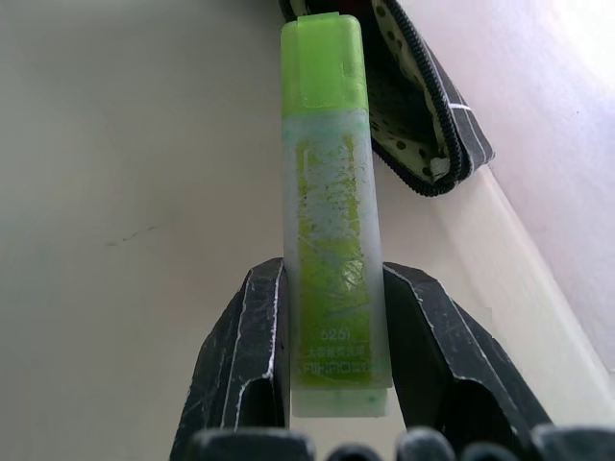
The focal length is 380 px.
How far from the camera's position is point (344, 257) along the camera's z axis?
0.087 meters

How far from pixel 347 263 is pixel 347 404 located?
31 millimetres

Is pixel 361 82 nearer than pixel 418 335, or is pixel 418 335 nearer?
pixel 418 335

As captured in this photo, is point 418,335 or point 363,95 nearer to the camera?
point 418,335

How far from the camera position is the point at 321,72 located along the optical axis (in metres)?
0.100

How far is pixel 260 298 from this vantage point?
74mm

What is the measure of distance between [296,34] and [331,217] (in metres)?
0.054

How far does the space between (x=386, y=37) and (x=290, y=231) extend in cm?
11.7

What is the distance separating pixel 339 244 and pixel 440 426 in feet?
0.136

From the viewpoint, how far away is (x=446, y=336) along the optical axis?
0.063 m

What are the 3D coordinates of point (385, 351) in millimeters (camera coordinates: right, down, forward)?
(18, 26, 82)

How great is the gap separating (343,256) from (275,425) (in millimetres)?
39

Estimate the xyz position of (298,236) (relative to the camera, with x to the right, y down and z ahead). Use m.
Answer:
(-0.001, 0.001, 0.090)

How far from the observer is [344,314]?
0.272 feet

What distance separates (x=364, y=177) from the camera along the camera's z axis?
9.3 cm

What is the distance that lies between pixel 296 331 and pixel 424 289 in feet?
0.096

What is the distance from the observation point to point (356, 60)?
102mm

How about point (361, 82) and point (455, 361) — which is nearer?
point (455, 361)

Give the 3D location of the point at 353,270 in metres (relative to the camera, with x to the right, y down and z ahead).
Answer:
(0.011, 0.009, 0.086)

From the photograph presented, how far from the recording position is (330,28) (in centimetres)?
10.4

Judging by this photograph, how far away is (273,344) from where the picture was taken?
0.062 metres
